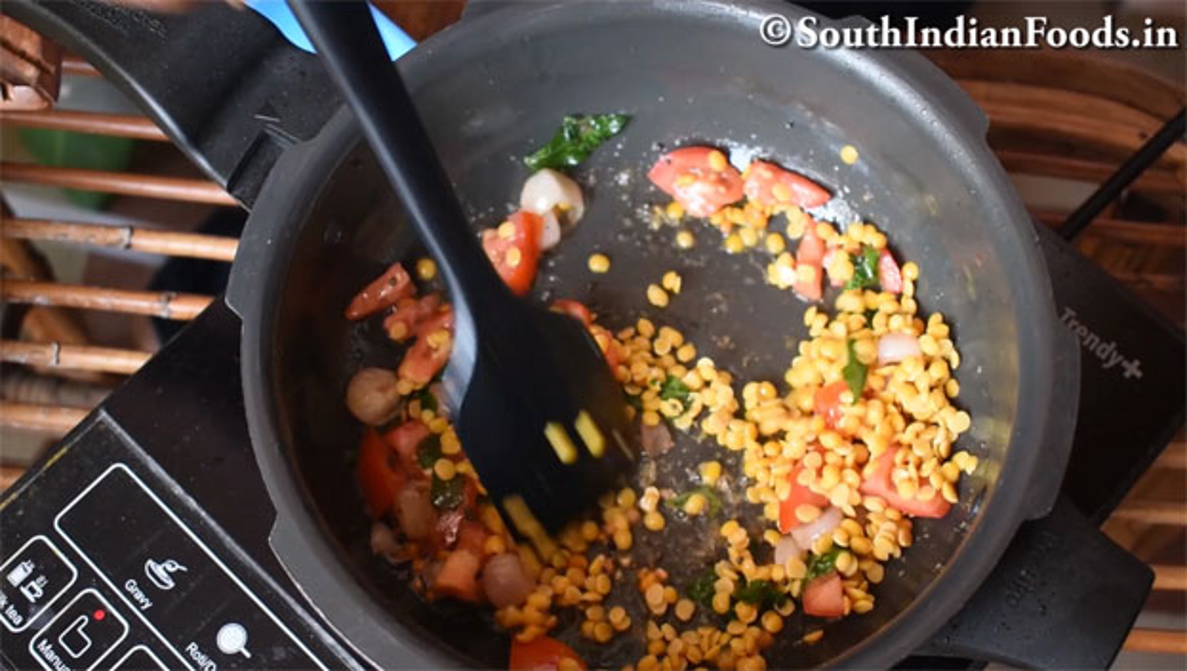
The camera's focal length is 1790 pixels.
The chopped tomato piece near (892,492) is at a depth of 47 cm.
The scene depth at the black spatula head near (540,416) is 46 cm.
The distance between the lens and the curry leaf near (576,140) is 51 cm.
The camera sees pixel (911,456) at a depth of 47 cm.
The picture puts pixel (149,439) at a depth of 45 cm.
The straight-line distance between the curry leaf near (576,140) and the black spatula head near (540,416) is 9 cm.
The picture puts pixel (976,304) at a depth of 47 cm.
From pixel (149,439) to the chopped tomato piece near (892,492) it is 19 cm.
